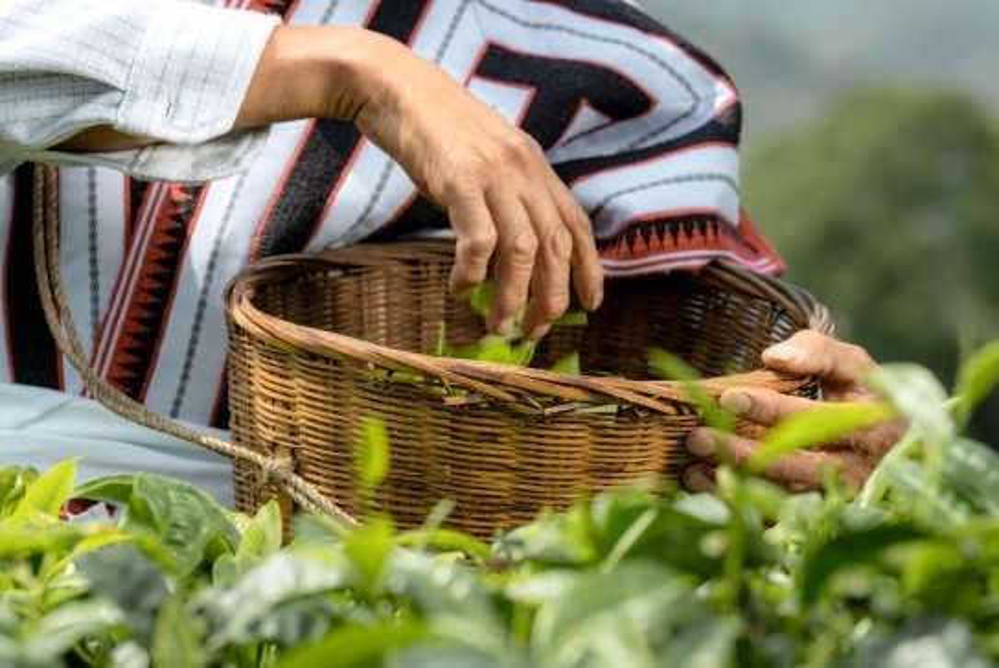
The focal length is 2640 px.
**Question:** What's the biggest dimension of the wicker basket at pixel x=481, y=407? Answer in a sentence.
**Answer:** I'd guess 1ft.

